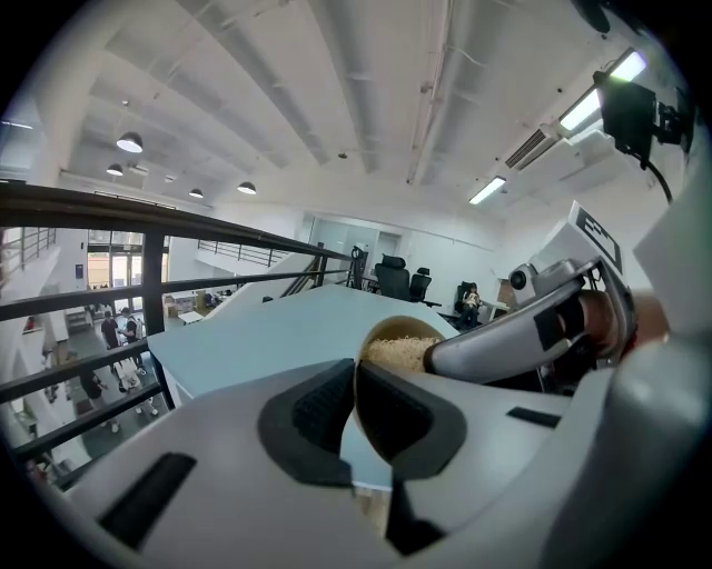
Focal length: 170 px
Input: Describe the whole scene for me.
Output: You are at a light-blue table on an upper level of a bright, white indoor space, with your black-tipped gripper near a tan container of pale grains and a grey device reaching in from the right. Dark railings run along the left, and people can be seen on the floor below. Farther back there are black office chairs and a seated person, under a white ceiling with hanging lamps and strip lights.
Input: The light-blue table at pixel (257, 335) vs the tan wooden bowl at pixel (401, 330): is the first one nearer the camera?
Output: No
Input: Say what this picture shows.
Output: A gripper with black fingertips is at a light-blue table beside a tan container of pale grains, with another gripper-like device reaching in from the right.
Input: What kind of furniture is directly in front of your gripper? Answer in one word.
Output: Table
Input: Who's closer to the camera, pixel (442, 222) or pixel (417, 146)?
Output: pixel (417, 146)
